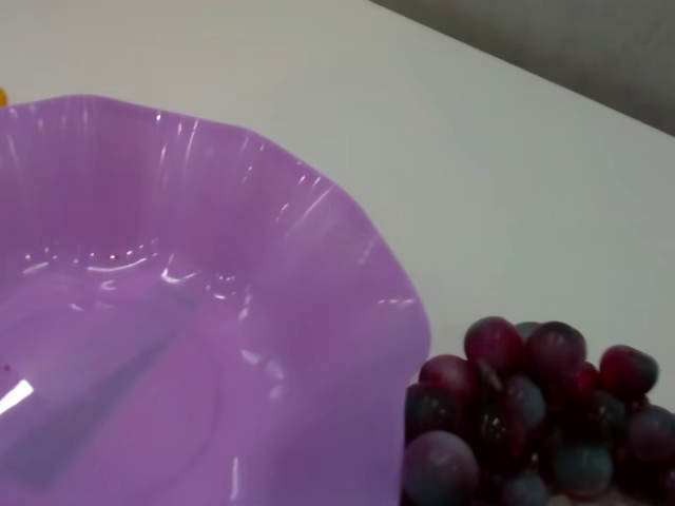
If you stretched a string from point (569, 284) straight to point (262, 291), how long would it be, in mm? They're about 164 millimeters apart.
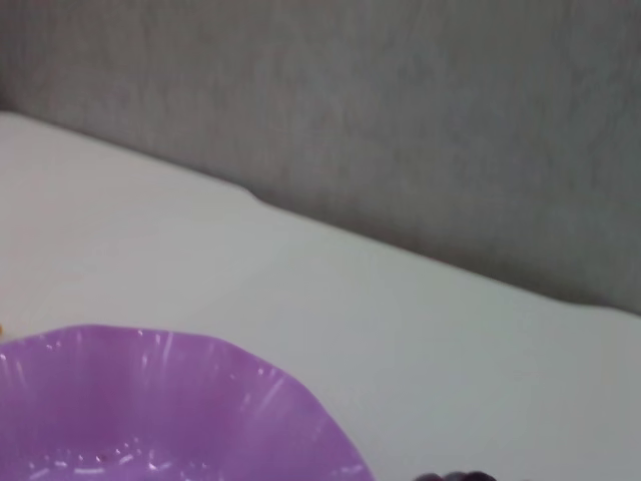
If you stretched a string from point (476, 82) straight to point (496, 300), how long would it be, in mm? They're about 197 millimeters apart.
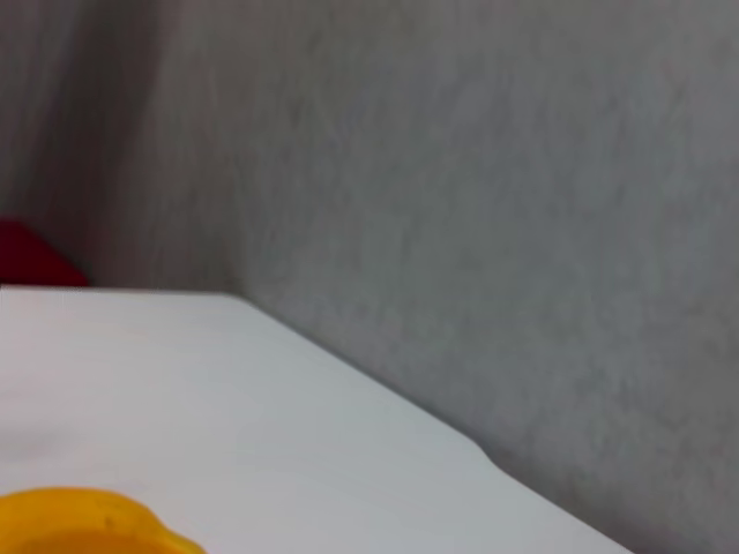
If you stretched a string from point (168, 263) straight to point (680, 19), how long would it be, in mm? They're about 775 millimeters apart.
